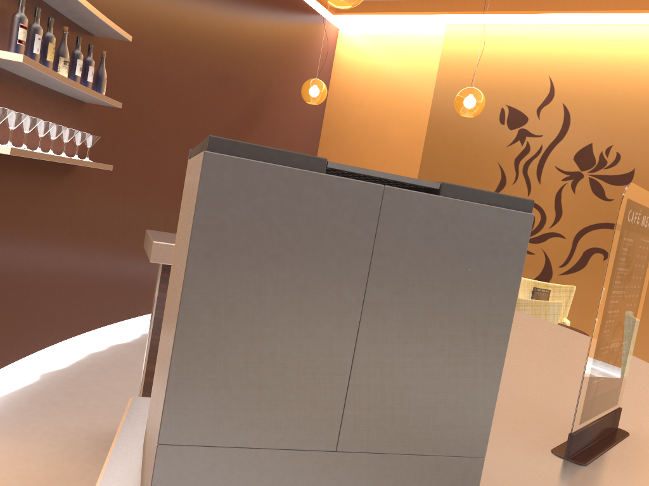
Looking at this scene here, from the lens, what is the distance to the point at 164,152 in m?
5.00

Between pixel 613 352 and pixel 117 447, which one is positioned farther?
pixel 613 352

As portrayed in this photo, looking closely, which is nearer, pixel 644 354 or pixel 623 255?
pixel 623 255

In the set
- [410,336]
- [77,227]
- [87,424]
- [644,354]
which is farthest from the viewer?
[644,354]

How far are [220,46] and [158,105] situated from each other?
3.83 ft

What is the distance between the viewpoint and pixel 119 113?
4.25 m

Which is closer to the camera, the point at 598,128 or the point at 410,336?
the point at 410,336

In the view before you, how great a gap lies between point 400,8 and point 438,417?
7107 millimetres

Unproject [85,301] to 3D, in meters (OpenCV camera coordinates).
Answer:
(-1.81, 0.44, 4.27)

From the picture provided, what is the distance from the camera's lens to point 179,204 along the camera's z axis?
5409 millimetres

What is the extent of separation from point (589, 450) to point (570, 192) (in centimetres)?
598

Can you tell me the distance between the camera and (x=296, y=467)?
43 cm

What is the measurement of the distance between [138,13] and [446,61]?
13.3 feet

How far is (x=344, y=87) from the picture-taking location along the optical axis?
25.2 ft

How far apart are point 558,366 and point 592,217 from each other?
534cm

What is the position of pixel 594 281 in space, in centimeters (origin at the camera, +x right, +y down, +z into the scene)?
(296, 43, 617)

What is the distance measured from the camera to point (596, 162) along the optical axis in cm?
618

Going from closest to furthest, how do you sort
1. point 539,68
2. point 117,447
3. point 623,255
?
point 117,447 → point 623,255 → point 539,68

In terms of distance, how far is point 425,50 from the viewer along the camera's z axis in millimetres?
7141

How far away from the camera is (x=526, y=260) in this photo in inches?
256

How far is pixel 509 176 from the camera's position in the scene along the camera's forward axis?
261 inches

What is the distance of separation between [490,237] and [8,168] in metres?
3.23

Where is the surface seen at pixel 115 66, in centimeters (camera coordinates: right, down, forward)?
(-152, -128, 407)
